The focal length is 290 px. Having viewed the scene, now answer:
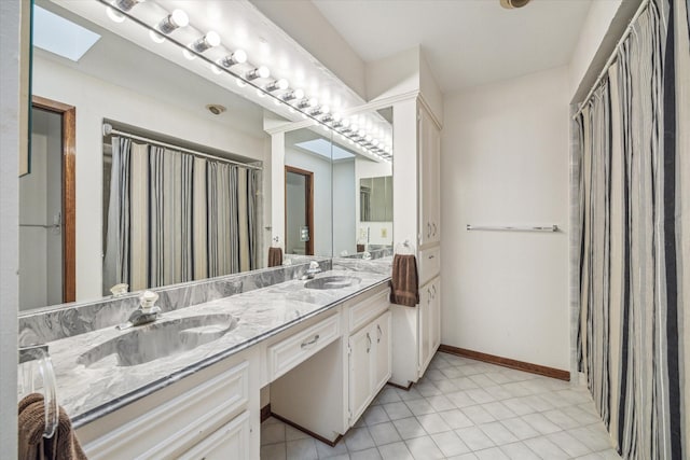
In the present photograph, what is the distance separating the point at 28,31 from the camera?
433mm

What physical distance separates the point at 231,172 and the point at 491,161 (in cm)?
214

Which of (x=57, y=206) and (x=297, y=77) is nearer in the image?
(x=57, y=206)

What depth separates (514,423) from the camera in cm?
176

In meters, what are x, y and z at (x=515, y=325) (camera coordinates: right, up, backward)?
(1.45, -0.81, -2.46)

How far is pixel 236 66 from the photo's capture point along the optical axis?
1.48 m

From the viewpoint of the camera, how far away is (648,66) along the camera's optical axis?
1108 mm

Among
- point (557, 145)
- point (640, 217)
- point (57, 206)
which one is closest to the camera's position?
point (57, 206)

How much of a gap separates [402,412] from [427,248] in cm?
115

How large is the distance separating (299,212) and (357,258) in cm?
63

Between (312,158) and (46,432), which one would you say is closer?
(46,432)

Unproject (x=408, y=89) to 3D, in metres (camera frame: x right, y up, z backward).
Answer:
(0.45, 1.00, -2.06)

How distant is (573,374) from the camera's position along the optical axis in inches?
86.2

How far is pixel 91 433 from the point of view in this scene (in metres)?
0.61

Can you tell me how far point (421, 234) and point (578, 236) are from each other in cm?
119

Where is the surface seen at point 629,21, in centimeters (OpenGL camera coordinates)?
(130, 95, -132)

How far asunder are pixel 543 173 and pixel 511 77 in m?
0.86

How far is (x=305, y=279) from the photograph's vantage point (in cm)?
192

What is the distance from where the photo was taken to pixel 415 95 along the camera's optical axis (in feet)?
6.70

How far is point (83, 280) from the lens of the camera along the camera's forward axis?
3.38 ft

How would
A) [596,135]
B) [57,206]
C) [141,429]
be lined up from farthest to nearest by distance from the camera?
[596,135], [57,206], [141,429]

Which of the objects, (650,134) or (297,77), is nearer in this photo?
(650,134)

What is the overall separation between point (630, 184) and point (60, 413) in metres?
1.96
